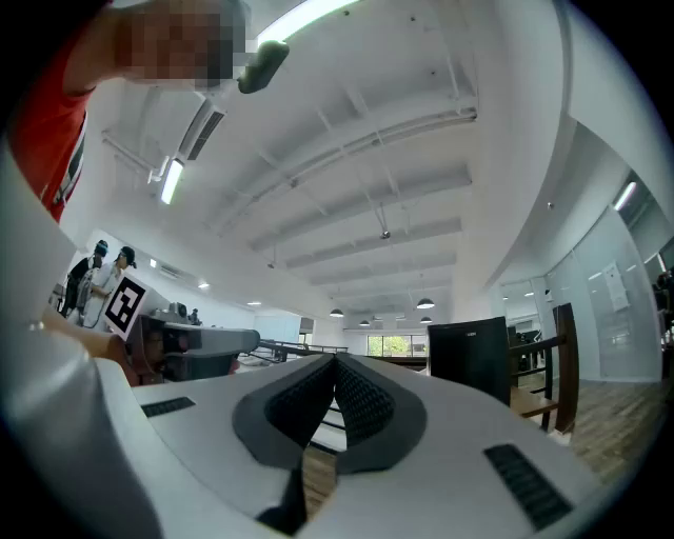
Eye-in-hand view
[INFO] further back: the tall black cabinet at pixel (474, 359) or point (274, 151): point (274, 151)
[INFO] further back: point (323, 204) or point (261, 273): point (261, 273)
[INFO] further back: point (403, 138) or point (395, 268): point (395, 268)
